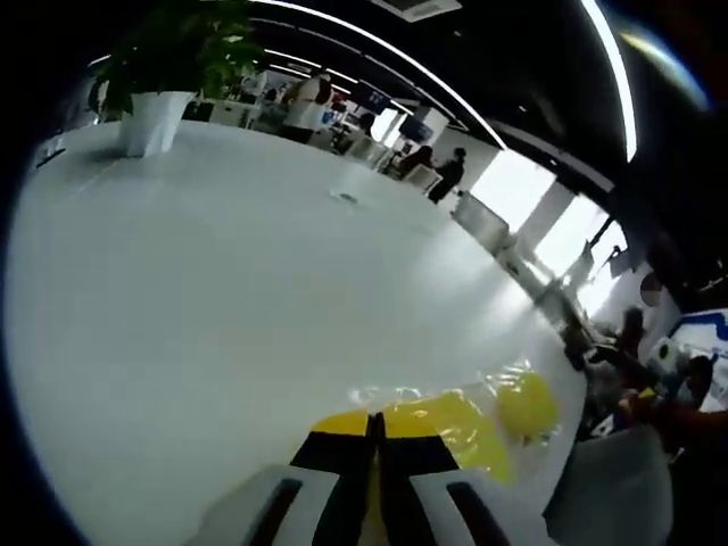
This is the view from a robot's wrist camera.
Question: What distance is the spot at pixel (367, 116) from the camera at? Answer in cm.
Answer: Around 223.8 centimeters.

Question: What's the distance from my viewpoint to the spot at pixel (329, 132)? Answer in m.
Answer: 2.343 meters or so.

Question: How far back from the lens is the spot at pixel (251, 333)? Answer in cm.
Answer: Maybe 14.9 centimeters.

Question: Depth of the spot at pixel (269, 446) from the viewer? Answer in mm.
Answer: Looks like 103 millimeters.

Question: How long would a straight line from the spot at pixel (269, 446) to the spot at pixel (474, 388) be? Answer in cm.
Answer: It comes to 20.5 centimeters.

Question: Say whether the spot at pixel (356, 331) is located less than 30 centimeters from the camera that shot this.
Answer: yes

